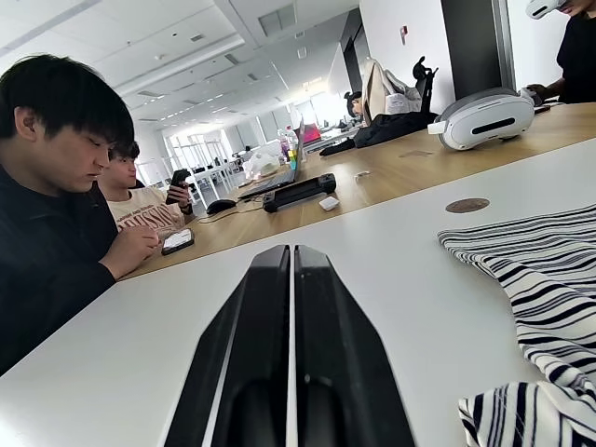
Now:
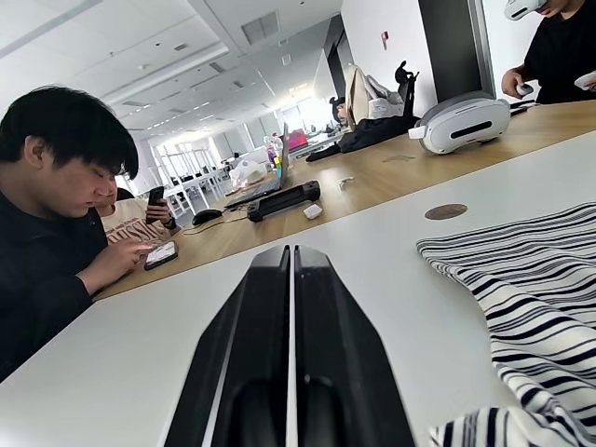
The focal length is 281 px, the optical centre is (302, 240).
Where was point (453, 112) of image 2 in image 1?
[475, 107]
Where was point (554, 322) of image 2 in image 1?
[582, 307]
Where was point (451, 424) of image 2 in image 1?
[480, 396]
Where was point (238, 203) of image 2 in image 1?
[252, 194]
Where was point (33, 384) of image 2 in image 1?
[56, 357]
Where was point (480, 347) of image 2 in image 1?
[505, 333]
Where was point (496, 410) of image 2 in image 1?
[526, 384]
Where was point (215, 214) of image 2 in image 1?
[229, 204]
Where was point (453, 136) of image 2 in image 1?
[474, 132]
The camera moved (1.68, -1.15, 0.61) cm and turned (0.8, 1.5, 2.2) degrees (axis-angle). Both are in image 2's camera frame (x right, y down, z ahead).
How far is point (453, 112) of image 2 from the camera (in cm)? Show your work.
Same point in image 1: (475, 107)
Lens distortion: small
Without the rotation = (475, 107) rotated by (-0.8, -1.5, -2.2) degrees = (459, 108)
Shift in x = 459 − 453 = 6 px, too small to triangulate
Estimated depth ≈ 60.9 cm
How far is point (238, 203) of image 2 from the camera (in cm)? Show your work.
Same point in image 1: (252, 194)
Lens distortion: small
Without the rotation = (252, 194) rotated by (-0.8, -1.5, -2.2) degrees = (243, 200)
Shift in x = 243 − 238 = 5 px, too small to triangulate
Estimated depth ≈ 107.5 cm
